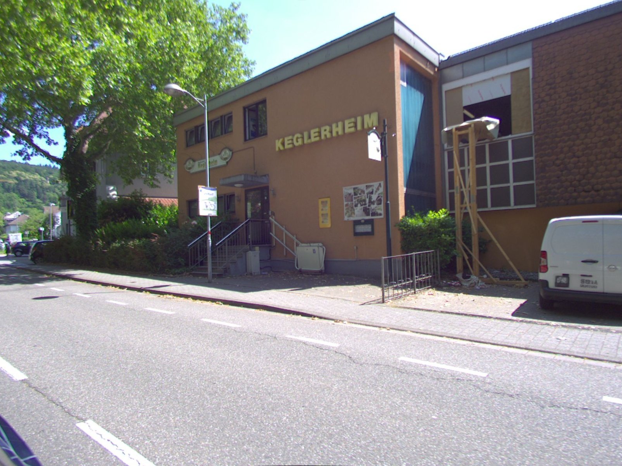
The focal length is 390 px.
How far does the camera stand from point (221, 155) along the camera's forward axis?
55.3ft

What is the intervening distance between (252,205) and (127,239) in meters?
6.63

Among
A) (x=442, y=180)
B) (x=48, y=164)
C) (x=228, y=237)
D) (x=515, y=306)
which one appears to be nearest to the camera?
(x=515, y=306)

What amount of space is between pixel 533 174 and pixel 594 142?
173cm

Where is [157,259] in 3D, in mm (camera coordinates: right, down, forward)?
(-5665, 966, 14183)

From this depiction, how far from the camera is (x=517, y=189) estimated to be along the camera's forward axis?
489 inches

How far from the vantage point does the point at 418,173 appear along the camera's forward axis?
14.2 meters

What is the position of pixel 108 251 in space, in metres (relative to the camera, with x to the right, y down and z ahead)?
(-9.22, 0.83, 17.50)

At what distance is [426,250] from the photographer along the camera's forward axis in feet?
36.7

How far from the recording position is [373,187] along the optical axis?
39.3 feet

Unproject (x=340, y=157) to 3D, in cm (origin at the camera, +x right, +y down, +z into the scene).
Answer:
(97, -243, 1282)

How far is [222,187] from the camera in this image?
587 inches

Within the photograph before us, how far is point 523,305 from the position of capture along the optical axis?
8425 mm

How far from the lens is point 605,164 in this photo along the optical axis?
10.6m

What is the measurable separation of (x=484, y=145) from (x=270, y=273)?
877cm

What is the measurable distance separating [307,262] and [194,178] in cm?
821

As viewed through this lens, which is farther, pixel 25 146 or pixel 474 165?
pixel 25 146

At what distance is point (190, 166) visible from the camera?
1850 cm

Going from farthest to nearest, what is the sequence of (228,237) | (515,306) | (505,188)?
(228,237) → (505,188) → (515,306)

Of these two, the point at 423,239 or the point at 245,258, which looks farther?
the point at 245,258

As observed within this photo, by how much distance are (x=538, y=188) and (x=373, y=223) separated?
5.06 meters

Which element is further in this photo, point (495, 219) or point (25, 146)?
point (25, 146)

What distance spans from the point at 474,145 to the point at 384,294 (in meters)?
5.05
